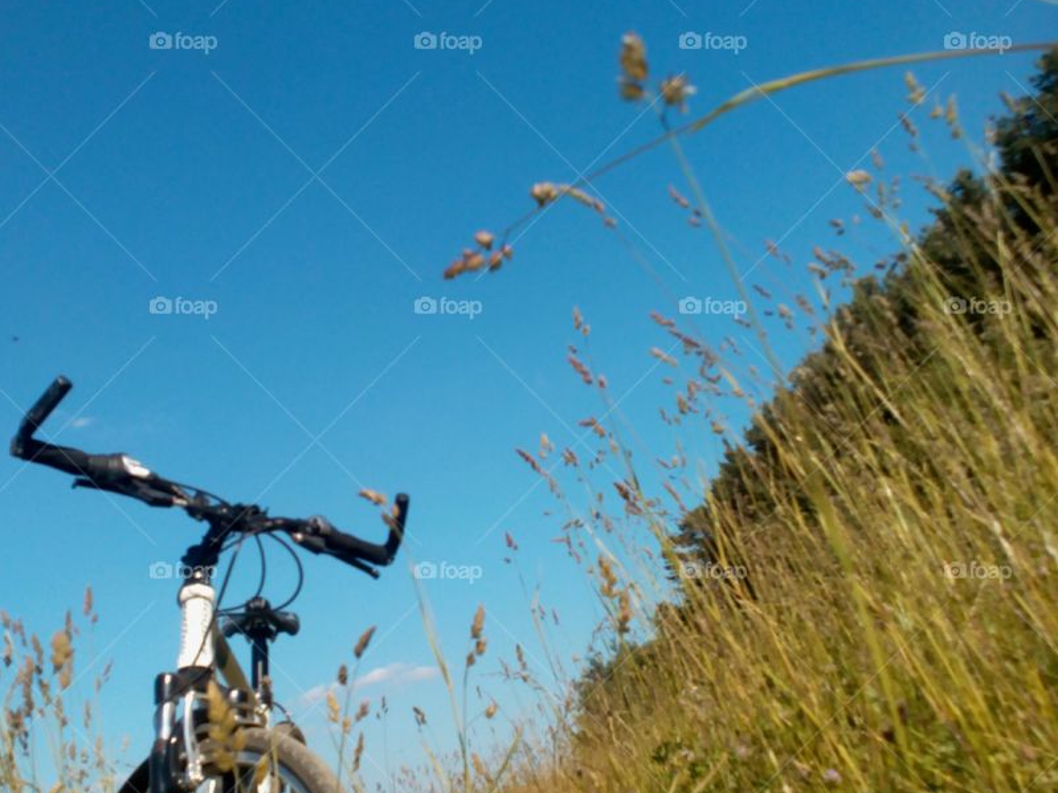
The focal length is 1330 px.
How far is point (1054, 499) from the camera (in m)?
1.498
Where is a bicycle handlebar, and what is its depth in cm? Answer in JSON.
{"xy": [196, 499], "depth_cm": 210.6}
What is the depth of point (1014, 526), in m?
1.507
